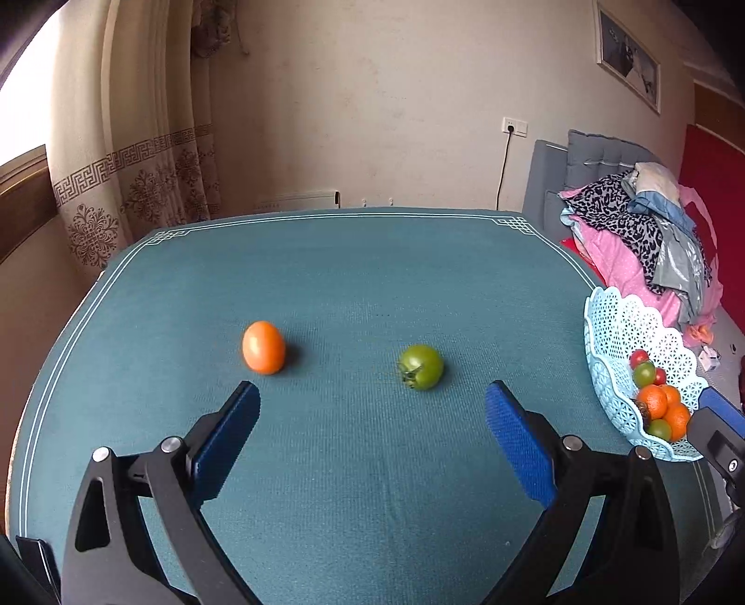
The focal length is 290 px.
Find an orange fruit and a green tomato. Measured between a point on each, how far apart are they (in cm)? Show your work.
Orange fruit: pixel (263, 346), depth ≈ 20.6 cm
Green tomato: pixel (420, 366), depth ≈ 20.0 cm
Difference in the image plane ≈ 11.7 cm
Depth difference = 20.6 - 20.0 = 0.6 cm
Straight-line distance = √(difference in the image plane² + depth difference²) = √(11.7² + 0.6²) = 11.7 cm
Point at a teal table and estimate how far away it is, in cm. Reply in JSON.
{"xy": [354, 489], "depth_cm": 15.6}
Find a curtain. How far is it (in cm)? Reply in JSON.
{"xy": [140, 177], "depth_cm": 46.9}
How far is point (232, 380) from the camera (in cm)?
21.1
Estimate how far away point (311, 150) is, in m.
1.188
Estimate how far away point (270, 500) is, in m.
0.143
